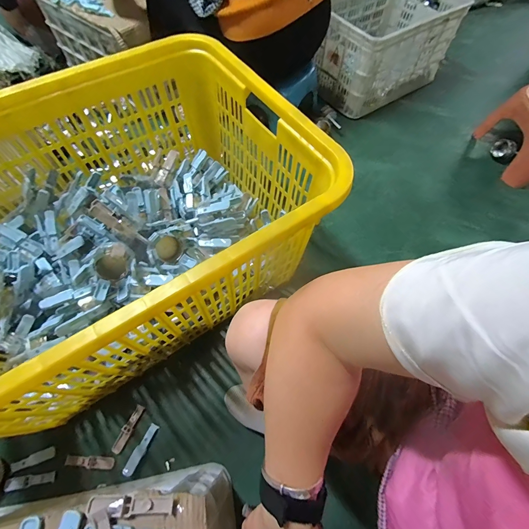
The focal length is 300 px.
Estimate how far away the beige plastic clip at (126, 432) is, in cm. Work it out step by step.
Opposite edges: (141, 405), (114, 454)
Physical size ≈ 12.5 cm
Size in the image = √((141 - 114)² + (454 - 405)²) = 56 px
Distance = focal length · physical size / size in the image = 300 · 12.5 / 56 = 67.0 cm
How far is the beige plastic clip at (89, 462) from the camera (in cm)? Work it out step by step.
Opposite edges: (65, 461), (114, 463)
Physical size ≈ 10.6 cm
Size in the image = √((114 - 65)² + (463 - 461)²) = 49 px
Distance = focal length · physical size / size in the image = 300 · 10.6 / 49 = 64.9 cm
